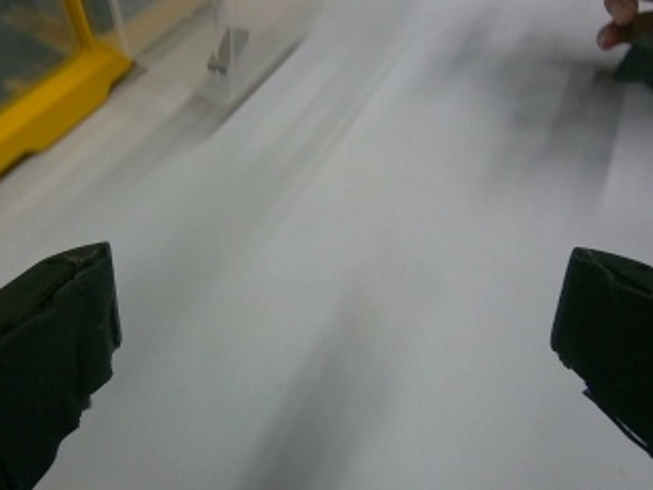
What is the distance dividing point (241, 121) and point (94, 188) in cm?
9.2

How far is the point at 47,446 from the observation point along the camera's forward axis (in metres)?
0.064

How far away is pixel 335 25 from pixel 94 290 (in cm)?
30.7

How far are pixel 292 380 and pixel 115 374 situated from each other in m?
0.075

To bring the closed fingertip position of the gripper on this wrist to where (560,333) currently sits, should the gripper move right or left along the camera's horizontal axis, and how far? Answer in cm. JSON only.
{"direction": "right", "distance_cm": 4.4}

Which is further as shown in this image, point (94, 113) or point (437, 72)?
point (437, 72)

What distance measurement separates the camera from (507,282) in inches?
9.14

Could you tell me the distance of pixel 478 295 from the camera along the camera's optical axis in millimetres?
226

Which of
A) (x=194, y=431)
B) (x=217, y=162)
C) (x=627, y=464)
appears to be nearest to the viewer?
(x=194, y=431)

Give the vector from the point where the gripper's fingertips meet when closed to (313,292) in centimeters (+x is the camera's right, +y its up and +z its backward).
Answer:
(-0.8, -1.5, -9.9)

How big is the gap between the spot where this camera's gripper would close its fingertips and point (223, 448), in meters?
0.102

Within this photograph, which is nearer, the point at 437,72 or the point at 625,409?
the point at 625,409

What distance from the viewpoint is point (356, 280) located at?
22.0 centimetres

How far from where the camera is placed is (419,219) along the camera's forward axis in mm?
245

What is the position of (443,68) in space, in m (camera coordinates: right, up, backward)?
(0.082, 0.124, -0.317)

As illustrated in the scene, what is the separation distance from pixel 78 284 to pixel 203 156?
0.186 metres

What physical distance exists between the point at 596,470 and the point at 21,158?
1.023 feet

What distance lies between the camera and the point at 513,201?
0.859 ft

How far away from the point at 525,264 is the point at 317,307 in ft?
0.375

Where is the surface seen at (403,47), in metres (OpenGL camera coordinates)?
(0.055, 0.142, -0.323)

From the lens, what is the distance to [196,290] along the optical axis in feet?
0.668

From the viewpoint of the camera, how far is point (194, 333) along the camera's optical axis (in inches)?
7.61

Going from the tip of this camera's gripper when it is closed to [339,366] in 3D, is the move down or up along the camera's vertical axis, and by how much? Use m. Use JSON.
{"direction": "down", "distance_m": 0.046}

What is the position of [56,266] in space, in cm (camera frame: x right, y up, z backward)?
(-4.7, -0.4, -7.3)

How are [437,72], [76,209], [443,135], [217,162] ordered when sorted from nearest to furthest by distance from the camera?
[76,209] < [217,162] < [443,135] < [437,72]

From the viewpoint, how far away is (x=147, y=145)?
9.59 inches

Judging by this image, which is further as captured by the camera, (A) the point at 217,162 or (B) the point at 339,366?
(A) the point at 217,162
